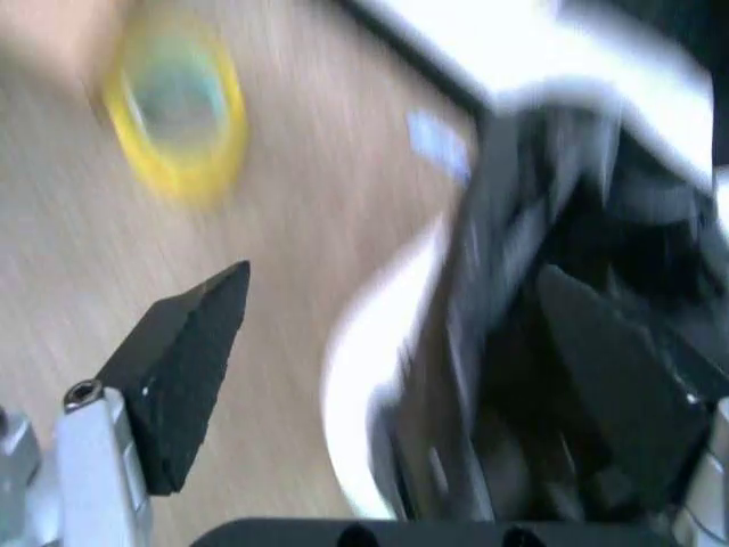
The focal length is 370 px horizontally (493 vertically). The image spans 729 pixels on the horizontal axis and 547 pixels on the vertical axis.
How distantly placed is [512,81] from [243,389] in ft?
1.404

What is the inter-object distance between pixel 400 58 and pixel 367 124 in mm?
82

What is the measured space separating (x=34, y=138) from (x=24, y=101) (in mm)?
29

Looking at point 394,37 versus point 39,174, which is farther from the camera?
point 394,37

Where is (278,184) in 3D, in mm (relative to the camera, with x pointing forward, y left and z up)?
(432, 101, 81)

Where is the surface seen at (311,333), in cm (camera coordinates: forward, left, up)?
(41.1, 5.9, -4.8)

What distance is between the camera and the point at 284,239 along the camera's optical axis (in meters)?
0.421

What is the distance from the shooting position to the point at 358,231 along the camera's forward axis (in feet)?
1.508

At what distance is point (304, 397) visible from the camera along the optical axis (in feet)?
1.292

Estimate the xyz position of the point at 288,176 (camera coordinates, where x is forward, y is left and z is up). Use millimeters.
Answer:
(439, 90, 89)

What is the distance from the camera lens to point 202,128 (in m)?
0.380

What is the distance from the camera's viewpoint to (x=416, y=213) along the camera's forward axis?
0.498 meters

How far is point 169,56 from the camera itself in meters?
0.373

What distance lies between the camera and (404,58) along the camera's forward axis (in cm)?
49.8

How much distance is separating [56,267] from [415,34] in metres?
0.434

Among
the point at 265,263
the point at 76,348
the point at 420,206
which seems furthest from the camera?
the point at 420,206

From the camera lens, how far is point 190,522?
33.2cm

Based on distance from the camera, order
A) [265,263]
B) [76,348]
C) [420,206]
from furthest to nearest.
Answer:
1. [420,206]
2. [265,263]
3. [76,348]

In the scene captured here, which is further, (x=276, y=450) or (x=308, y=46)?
(x=308, y=46)

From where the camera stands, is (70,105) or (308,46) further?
(308,46)

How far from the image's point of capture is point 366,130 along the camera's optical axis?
19.45 inches

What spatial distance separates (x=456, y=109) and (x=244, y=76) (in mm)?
290

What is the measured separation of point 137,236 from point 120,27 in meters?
0.146
